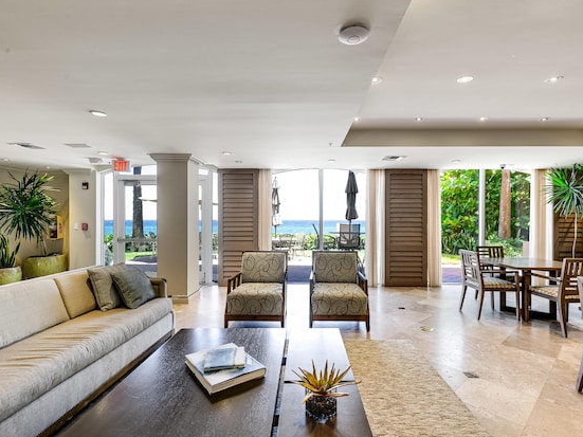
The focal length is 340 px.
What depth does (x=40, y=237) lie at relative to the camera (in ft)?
21.5

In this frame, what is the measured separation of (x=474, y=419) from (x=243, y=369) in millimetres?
1571

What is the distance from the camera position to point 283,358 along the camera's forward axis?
7.48ft

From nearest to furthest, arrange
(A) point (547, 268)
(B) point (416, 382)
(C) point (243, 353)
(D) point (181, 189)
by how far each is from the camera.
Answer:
(C) point (243, 353)
(B) point (416, 382)
(A) point (547, 268)
(D) point (181, 189)

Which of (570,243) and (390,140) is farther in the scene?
(570,243)

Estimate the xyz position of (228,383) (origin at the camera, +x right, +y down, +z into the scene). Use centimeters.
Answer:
(-34, 89, 182)

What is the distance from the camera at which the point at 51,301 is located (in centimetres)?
289

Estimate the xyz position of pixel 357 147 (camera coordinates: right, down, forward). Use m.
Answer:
(0.96, -1.03, 4.85)

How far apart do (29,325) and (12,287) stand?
337 millimetres

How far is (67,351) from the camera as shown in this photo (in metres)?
2.26

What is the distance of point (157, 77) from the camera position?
2465mm

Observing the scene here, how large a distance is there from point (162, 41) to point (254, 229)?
4909 mm

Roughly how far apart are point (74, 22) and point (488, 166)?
661 cm

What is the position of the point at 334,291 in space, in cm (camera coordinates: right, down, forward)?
(52, 87, 397)

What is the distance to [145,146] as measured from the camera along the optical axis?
4.81m

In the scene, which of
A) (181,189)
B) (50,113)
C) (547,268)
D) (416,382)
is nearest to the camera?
(416,382)

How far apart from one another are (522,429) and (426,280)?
4735 millimetres

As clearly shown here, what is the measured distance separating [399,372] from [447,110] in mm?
2901

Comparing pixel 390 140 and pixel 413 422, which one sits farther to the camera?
pixel 390 140

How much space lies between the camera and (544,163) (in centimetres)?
591

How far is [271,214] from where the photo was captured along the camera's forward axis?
6.84m

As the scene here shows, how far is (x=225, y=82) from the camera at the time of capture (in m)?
2.53
